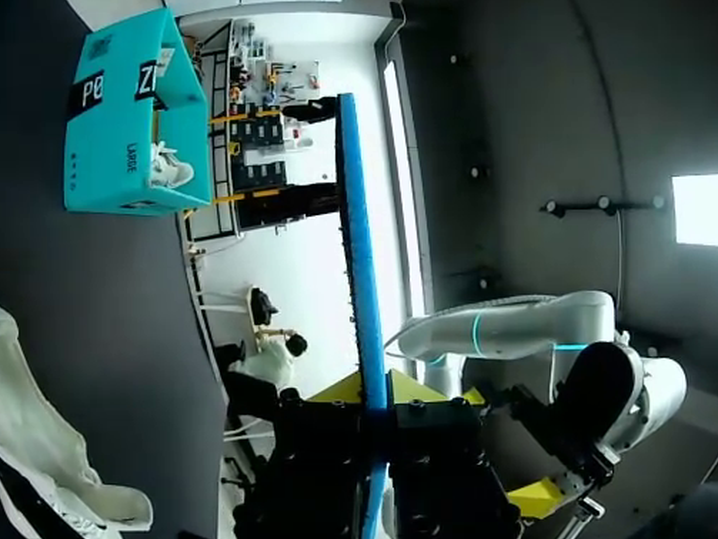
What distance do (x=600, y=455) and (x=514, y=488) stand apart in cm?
454.5

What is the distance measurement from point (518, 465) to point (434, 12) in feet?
19.54

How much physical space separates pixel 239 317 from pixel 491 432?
11.925 feet

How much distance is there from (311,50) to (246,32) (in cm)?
91.2

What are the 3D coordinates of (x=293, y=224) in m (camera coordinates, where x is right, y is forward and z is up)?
(-0.704, 3.142, 0.473)

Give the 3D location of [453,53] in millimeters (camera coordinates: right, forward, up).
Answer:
(1100, 2834, 2619)

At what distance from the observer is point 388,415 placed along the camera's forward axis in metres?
0.09

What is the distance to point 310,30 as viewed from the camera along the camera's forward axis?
2.64 meters

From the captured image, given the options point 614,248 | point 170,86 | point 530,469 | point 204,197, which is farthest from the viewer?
point 530,469

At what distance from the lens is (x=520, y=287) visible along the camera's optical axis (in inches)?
108.91

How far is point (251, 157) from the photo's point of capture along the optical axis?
2729mm

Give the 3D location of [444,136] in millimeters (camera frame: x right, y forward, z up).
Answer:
(965, 3111, 1526)

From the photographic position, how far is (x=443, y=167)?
3.17m

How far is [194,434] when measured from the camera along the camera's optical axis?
0.58 m

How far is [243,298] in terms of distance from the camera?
121.47 inches

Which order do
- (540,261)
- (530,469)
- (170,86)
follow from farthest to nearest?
(530,469), (540,261), (170,86)

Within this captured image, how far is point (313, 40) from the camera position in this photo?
287.3 centimetres

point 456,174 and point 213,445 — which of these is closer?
point 213,445

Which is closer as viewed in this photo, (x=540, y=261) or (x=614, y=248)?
(x=614, y=248)

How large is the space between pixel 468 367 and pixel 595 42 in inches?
153.87

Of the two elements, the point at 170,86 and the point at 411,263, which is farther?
the point at 411,263

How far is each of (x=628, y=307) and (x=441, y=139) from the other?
2.60 meters

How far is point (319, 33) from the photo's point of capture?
273.2cm
